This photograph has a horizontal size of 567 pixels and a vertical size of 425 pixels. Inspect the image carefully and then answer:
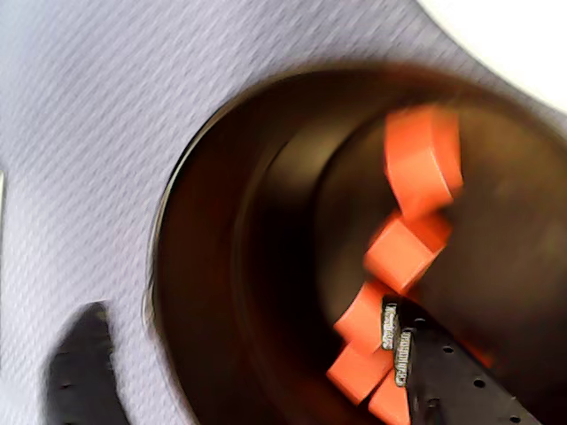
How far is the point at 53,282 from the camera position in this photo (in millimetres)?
278

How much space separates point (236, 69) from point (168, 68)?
39 millimetres

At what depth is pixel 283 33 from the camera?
0.205 metres

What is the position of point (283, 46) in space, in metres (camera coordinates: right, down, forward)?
(-0.016, -0.073, 0.207)

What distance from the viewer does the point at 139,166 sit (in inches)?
9.49

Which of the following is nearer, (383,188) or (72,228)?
(383,188)

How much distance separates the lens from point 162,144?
234mm

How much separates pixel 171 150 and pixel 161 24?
2.60 inches

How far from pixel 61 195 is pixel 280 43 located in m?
0.164

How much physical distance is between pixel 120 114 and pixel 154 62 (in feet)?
0.116

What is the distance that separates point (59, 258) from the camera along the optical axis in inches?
10.69

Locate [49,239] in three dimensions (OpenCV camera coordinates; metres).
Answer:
(-0.175, 0.019, 0.270)

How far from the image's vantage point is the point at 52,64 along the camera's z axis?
237 millimetres

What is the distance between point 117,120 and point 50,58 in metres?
0.069

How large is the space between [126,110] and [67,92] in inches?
1.86

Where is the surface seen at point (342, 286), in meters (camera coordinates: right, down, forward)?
(0.010, 0.032, 0.204)

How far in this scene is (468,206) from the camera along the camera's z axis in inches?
7.12

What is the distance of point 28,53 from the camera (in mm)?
237

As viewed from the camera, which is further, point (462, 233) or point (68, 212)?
point (68, 212)

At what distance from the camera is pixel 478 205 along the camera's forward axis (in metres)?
0.179

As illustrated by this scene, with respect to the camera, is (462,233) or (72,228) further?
(72,228)
